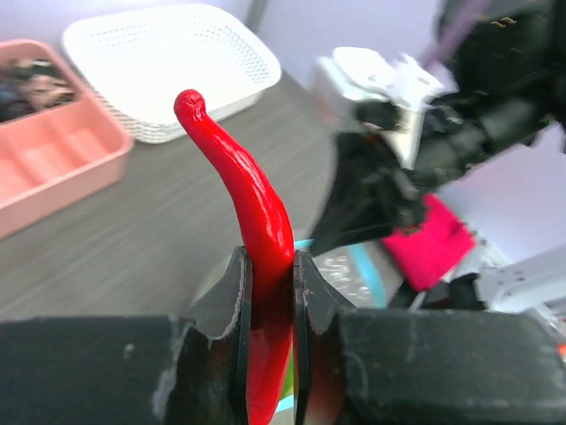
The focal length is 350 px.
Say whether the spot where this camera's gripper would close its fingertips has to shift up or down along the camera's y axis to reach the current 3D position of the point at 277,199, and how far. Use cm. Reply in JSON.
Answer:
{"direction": "up", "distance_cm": 2.4}

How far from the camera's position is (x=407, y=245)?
67.1 cm

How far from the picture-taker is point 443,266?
69.2 centimetres

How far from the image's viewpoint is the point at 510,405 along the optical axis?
0.094 ft

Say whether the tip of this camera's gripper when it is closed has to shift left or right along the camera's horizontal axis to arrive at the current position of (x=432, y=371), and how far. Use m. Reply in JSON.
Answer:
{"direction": "right", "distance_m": 0.017}

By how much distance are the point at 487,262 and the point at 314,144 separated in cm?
48.1

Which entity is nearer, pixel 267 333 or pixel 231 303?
pixel 231 303

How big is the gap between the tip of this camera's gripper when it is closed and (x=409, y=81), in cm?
11.9

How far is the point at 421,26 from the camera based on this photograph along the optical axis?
661 mm

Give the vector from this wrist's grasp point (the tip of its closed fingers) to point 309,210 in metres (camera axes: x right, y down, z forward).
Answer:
(0.053, -0.026, 0.517)

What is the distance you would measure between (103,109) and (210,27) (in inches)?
14.30

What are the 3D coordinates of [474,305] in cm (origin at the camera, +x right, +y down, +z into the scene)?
(28.7, 13.8, 51.9)

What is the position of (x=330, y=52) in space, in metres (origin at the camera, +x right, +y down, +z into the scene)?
(0.108, -0.376, 0.804)

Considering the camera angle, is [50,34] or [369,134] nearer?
[369,134]

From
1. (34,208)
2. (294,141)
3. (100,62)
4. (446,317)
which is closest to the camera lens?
(446,317)

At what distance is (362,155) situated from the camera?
0.767 feet

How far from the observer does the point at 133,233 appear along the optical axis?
510 mm

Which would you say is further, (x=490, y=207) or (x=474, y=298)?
(x=490, y=207)

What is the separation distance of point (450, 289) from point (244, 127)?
0.486 meters

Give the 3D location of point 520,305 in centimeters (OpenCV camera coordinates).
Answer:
(33.1, 12.6, 47.9)

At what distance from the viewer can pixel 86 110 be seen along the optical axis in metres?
0.515

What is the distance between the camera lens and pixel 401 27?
68.3 centimetres

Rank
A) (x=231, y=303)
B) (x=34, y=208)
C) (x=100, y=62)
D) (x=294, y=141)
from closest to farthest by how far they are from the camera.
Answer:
1. (x=231, y=303)
2. (x=34, y=208)
3. (x=100, y=62)
4. (x=294, y=141)

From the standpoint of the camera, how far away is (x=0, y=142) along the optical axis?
45.2cm

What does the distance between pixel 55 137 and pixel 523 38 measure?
1.901 feet

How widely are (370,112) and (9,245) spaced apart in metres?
0.480

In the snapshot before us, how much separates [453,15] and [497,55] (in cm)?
3.6
